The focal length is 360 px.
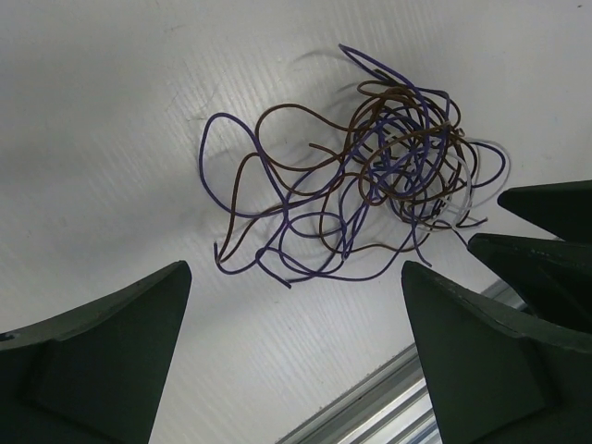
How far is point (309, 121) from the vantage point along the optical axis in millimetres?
213

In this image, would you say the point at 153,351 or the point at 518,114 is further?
the point at 518,114

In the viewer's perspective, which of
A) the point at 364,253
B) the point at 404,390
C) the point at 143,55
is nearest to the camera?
the point at 143,55

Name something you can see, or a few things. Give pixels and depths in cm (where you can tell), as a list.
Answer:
- cables [370, 176]
- white desk [102, 102]: 17.5 cm

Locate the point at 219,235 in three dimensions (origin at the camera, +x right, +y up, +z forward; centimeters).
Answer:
(-3.9, -0.3, 21.2)

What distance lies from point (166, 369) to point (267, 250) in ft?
0.361

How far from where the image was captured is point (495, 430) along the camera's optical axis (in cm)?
7.8

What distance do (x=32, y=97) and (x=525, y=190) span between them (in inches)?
9.75

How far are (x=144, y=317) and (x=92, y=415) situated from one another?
3.0 centimetres

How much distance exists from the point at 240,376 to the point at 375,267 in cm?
12.0

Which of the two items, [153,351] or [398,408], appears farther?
[398,408]

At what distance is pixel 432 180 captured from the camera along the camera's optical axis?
23.8cm

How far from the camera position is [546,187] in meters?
0.179

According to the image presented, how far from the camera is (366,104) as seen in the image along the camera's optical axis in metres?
0.219

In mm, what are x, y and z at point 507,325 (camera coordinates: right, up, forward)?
(50, -21, 79)

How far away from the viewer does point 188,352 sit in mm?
226

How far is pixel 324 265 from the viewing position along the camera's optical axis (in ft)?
0.796

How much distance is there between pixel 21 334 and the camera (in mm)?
78
